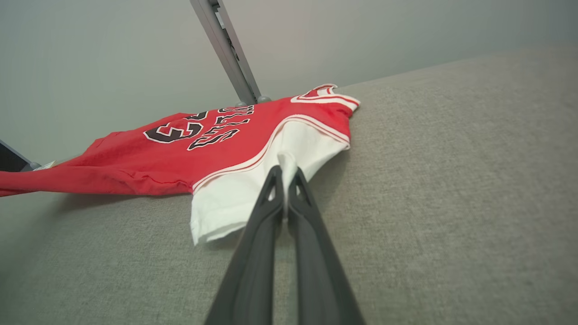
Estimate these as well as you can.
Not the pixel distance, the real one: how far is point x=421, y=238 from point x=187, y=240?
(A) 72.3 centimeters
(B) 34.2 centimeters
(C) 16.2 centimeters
C
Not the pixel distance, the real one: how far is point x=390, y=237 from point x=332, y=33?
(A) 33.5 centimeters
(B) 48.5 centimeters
B
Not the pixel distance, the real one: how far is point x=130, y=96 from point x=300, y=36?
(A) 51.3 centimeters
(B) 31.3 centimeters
A
